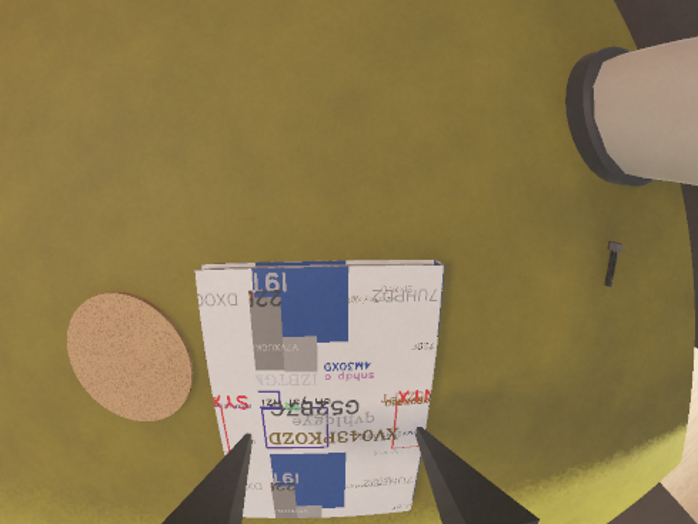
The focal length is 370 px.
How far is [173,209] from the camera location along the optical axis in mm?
179

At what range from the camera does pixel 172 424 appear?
20.8cm

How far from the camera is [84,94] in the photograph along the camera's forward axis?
0.16 m

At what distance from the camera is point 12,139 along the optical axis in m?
0.15

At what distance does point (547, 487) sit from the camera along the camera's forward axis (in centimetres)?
26.1

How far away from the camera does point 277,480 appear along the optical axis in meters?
0.21

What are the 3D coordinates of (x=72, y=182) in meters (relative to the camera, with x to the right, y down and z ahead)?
(-0.157, -0.049, 0.168)

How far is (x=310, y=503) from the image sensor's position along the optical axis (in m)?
0.22

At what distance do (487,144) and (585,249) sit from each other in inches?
3.83

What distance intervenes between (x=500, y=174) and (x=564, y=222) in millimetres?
55

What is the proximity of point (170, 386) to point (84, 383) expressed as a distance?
6.6 cm

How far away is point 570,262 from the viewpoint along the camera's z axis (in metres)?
0.21

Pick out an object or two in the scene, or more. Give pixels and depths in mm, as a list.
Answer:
- bolt (613,262): 206 mm
- coaster (130,356): 191 mm
- book (323,379): 195 mm

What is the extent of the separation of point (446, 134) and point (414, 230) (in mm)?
54

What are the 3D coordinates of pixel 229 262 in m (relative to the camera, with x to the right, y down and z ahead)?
(-0.063, 0.000, 0.189)
